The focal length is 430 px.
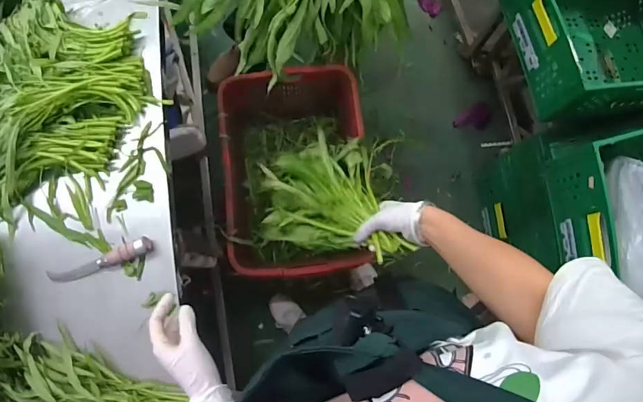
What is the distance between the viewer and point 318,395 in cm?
33.4

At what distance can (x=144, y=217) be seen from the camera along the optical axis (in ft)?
2.067

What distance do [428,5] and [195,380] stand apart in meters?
1.668

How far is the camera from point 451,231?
1.717 feet

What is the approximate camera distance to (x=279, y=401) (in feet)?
1.016

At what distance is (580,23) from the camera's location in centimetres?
102.5

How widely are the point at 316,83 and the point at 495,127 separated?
0.733 meters

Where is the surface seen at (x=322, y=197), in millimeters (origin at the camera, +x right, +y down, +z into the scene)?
(1, -5, 657)

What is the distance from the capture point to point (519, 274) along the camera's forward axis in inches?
17.03

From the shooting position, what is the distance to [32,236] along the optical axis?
2.013 ft

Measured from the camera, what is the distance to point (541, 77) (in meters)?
0.908

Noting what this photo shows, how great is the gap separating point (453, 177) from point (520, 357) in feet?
4.325

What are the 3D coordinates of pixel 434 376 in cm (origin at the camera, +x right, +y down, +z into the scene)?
(8.0, 12.0, 26.6)

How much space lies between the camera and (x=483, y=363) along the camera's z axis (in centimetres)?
25.6

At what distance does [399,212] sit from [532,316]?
0.244 metres

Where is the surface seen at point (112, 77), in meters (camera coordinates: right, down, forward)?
(-0.341, -0.201, 0.616)
